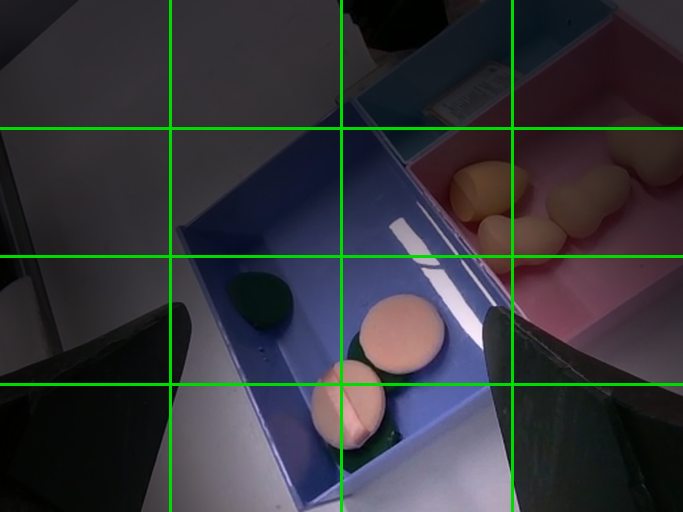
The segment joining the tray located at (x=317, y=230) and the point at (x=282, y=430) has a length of 16.9 cm.
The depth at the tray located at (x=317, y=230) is 43.3 cm.
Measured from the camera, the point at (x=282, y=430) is 33.0 cm away.
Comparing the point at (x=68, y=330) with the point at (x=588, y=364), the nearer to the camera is the point at (x=588, y=364).
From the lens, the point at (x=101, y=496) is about 10.2 cm away.
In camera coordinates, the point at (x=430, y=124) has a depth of 42.3 cm.
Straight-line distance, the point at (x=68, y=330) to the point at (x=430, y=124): 39.6 cm.
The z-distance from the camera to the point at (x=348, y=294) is 40.5 cm.
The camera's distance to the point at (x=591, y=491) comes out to 8.2 cm.
